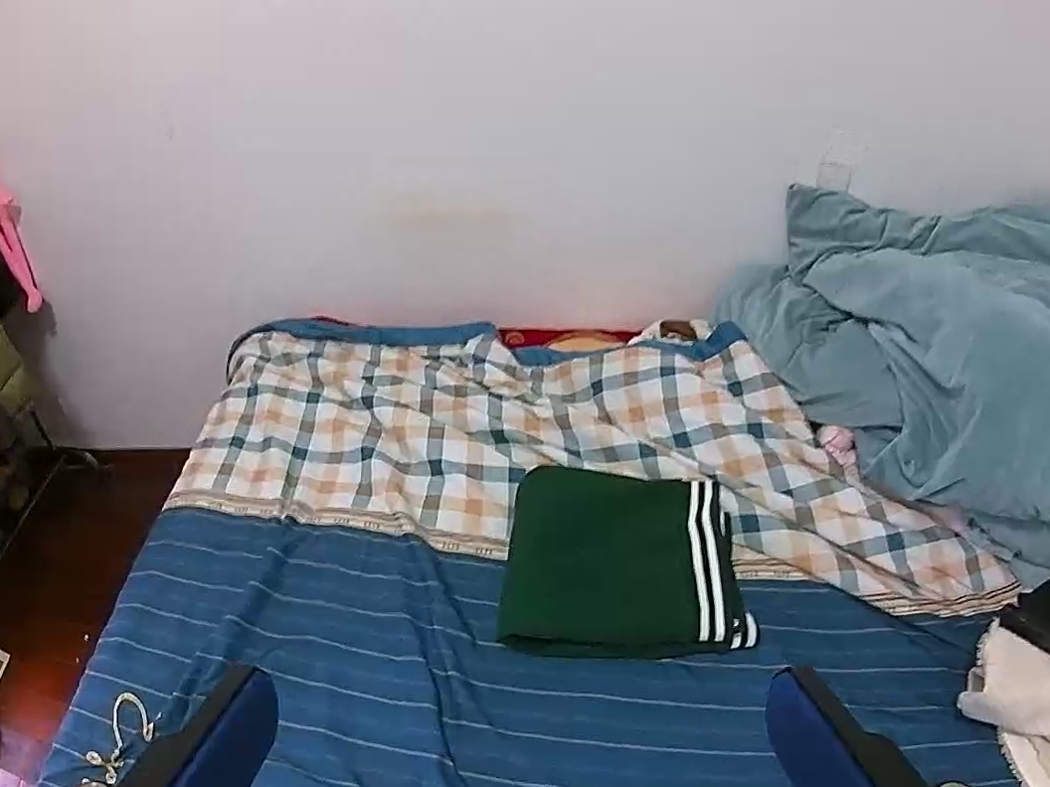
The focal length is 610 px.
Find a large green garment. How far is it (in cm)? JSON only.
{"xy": [615, 562], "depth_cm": 73.8}
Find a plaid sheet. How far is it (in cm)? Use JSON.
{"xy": [362, 428], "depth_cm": 99.8}
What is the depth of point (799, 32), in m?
0.74
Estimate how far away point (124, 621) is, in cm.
72.2
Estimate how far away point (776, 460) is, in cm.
84.6
